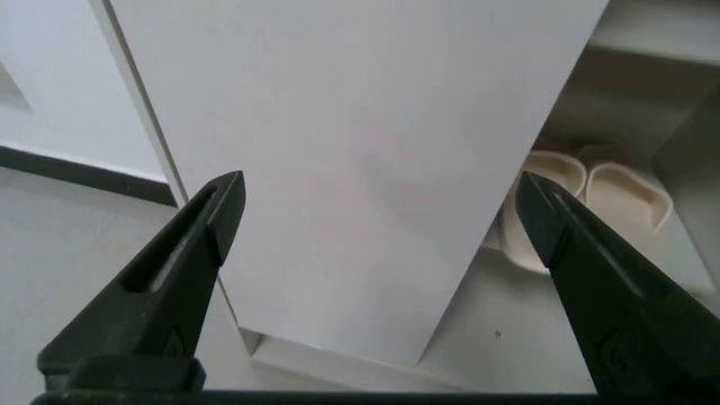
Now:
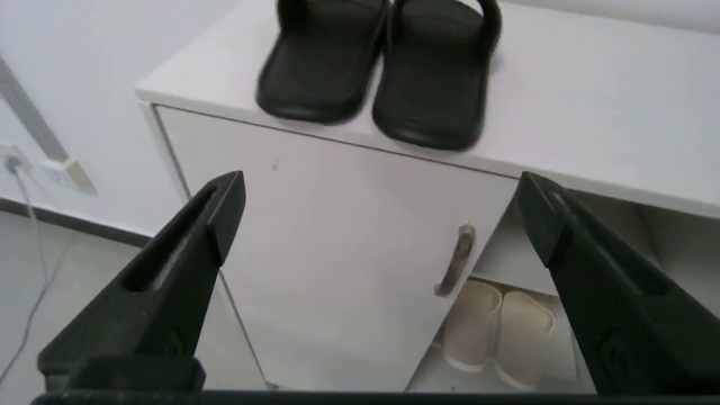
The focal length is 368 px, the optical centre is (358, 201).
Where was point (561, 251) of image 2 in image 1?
on the gripper
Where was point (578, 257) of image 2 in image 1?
on the gripper
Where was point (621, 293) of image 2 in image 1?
on the gripper
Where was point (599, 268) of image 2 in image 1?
on the gripper
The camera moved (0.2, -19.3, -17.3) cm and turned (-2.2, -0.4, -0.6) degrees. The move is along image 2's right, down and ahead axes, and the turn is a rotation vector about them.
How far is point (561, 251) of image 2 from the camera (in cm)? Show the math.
In image 1: it moves with the camera, so can't triangulate
Estimated depth ≈ 10.4 cm
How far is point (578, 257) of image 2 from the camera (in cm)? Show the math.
In image 1: it moves with the camera, so can't triangulate
Estimated depth ≈ 9.7 cm
